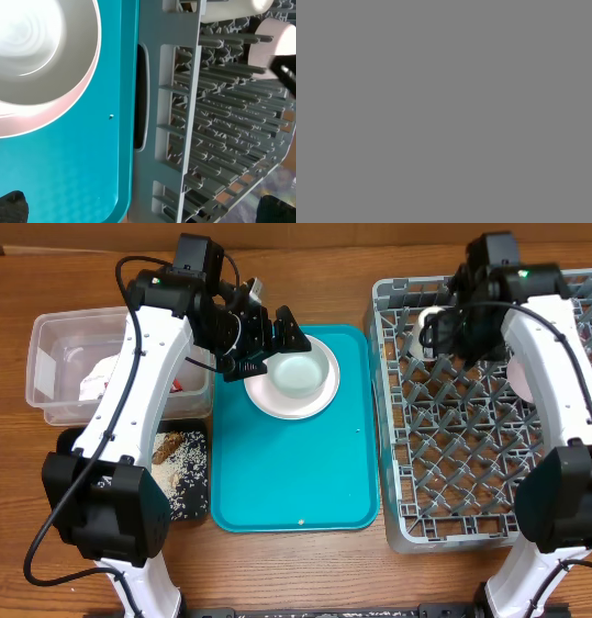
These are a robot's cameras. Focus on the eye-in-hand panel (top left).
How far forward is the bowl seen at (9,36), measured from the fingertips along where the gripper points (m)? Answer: approx. 0.152 meters
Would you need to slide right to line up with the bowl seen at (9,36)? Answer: no
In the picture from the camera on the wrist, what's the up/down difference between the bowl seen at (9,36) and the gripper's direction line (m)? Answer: up by 0.044 meters
